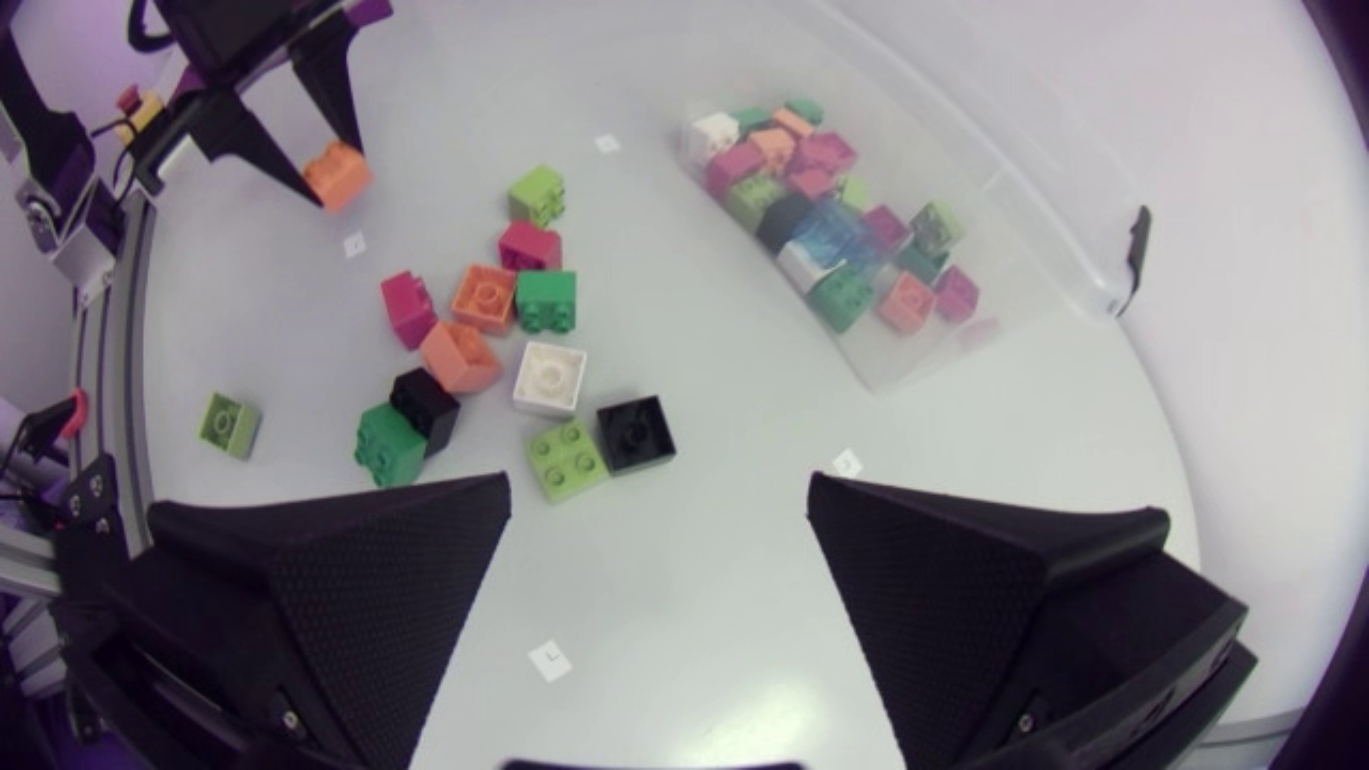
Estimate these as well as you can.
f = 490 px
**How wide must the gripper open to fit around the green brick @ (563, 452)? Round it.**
It's about 0.03 m across.

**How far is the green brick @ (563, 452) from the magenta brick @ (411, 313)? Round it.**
They're about 0.11 m apart.

